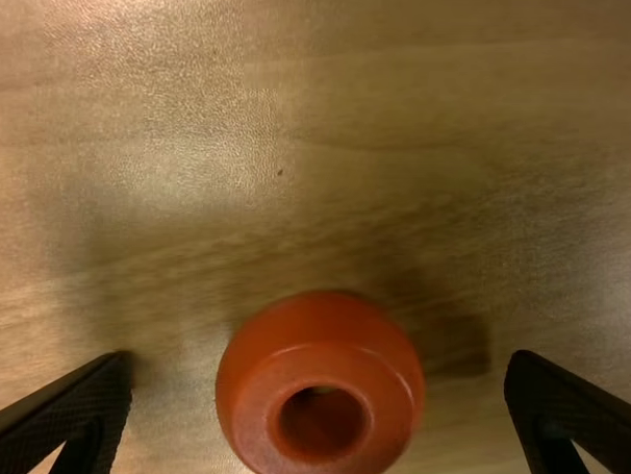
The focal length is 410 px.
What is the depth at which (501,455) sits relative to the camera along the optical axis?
0.109 metres

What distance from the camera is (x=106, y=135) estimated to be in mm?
78

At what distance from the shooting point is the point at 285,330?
0.075m

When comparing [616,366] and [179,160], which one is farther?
[616,366]

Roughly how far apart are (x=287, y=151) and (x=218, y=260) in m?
0.028

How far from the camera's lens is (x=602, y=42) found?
0.077 metres

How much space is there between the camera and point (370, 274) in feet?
0.295

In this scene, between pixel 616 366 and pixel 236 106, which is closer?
pixel 236 106

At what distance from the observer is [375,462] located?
0.269 feet

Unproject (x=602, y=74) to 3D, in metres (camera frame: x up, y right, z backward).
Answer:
(0.032, 0.056, -0.078)

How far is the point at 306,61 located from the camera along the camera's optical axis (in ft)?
0.247

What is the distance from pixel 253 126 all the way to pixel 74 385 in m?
0.057

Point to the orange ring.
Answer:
(321, 326)

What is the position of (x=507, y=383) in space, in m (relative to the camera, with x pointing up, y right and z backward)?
(-0.030, 0.039, -0.082)

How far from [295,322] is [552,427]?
0.047m

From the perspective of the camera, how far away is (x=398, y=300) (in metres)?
0.092

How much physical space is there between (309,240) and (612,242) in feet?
0.222

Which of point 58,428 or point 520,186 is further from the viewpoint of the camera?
point 520,186
